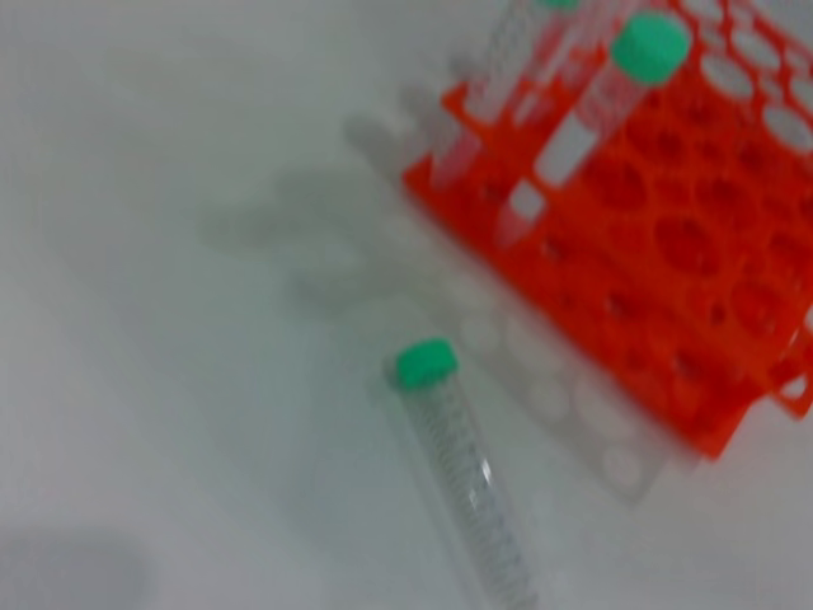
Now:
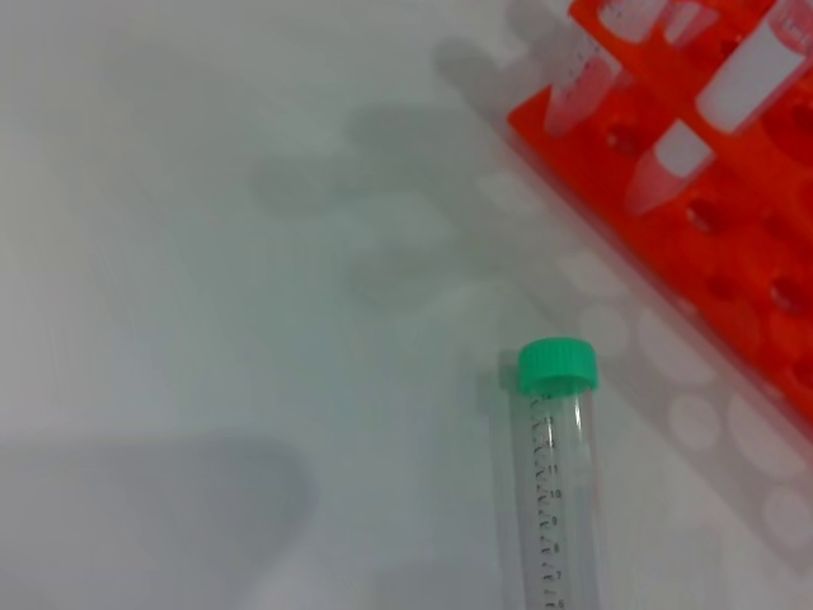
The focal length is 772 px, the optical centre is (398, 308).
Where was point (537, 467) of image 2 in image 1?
[436, 441]
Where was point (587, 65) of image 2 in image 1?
[456, 140]
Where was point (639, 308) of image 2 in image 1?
[507, 318]
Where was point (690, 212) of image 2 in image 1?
[544, 246]
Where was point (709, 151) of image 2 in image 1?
[543, 201]
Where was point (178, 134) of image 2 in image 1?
[146, 196]
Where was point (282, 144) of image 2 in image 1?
[228, 201]
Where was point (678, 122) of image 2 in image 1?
[522, 180]
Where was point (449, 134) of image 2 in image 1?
[357, 190]
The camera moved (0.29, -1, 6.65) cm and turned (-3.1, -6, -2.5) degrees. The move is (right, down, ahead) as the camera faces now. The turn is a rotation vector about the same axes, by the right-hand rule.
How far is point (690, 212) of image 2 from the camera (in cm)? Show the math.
In image 1: (544, 246)
Lens distortion: small
With the camera's turn undone = (544, 246) rotated by (3.1, 6, 2.5) degrees = (634, 210)
Disparity in x = 634 - 690 = -56 px
Pixels from centre = 634 - 398 = 236 px
Depth = (focal length * move right - pixels from centre * move ahead) / disparity = (772 * 0.29 - 236 * 6.65) / (-56) = (223.88 - 1569.4) / (-56) = -1345.52 / (-56) = 24.0 cm
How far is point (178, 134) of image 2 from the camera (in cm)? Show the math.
In image 1: (146, 196)
Lens distortion: small
With the camera's turn undone = (146, 196) rotated by (3.1, 6, 2.5) degrees = (237, 148)
Disparity in x = 237 - 178 = 59 px
Pixels from centre = 237 - 398 = -161 px
Depth = (focal length * move right - pixels from centre * move ahead) / disparity = (772 * 0.29 - (-161) * 6.65) / 59 = (223.88 - (-1070.65)) / 59 = 1294.53 / 59 = 21.9 cm
